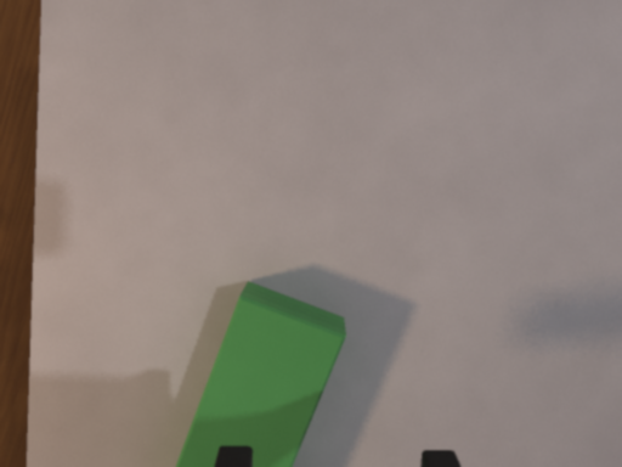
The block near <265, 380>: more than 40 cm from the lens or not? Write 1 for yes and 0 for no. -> 0
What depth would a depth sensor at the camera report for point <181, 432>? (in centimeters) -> 20 cm
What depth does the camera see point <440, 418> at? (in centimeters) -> 20 cm
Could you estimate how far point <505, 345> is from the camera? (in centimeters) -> 19 cm
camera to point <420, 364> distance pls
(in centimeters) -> 20 cm
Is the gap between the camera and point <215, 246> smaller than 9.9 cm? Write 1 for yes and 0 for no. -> 0
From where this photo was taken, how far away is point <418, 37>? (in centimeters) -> 18 cm
